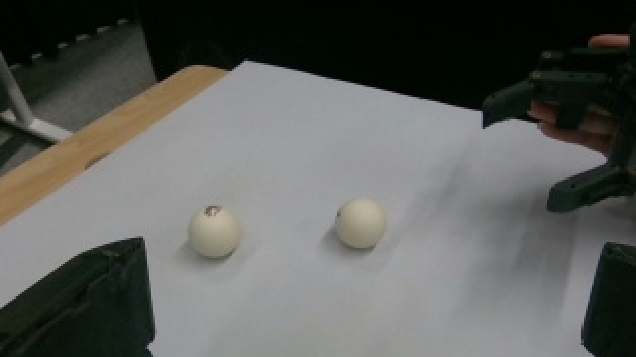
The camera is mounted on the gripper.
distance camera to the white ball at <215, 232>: 324 mm.
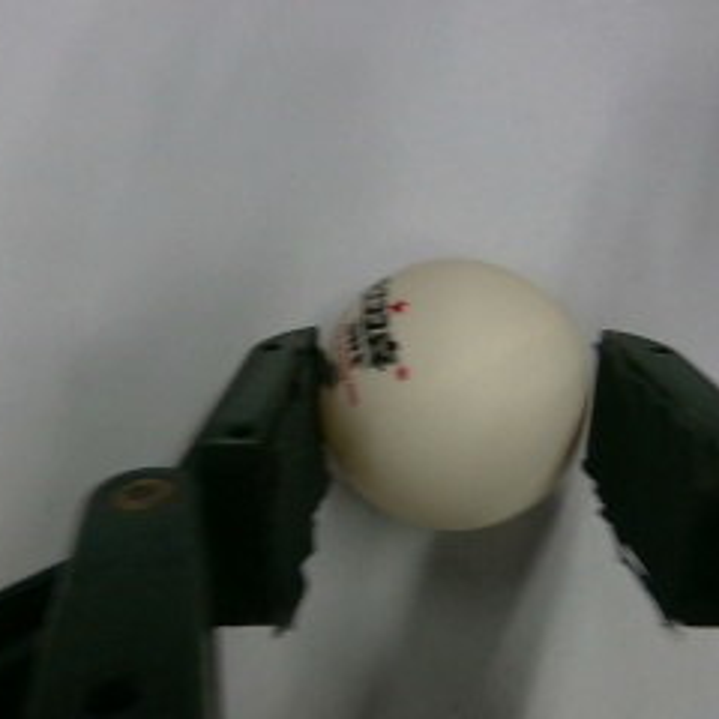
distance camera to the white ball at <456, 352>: 84 mm.
